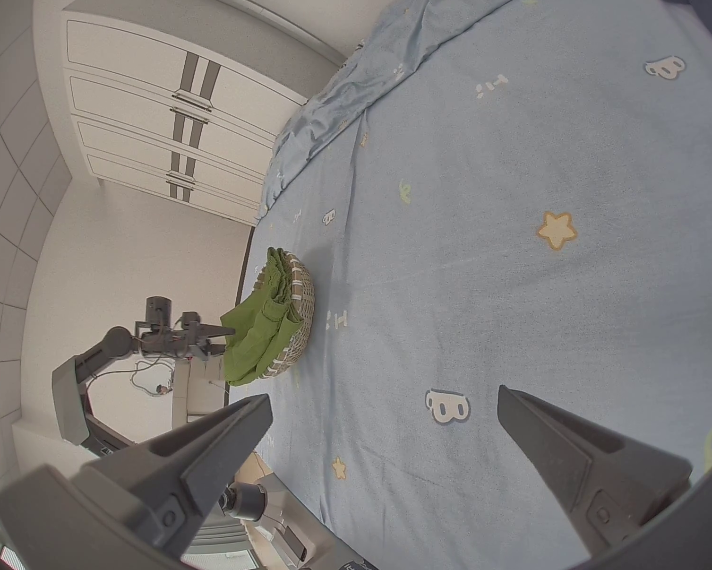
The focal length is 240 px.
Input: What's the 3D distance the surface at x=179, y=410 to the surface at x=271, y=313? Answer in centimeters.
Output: 314.4
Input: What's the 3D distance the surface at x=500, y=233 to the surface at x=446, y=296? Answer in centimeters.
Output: 8.8
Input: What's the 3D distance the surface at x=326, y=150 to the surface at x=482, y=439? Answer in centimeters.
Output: 76.4
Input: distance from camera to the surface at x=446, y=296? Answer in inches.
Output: 10.1
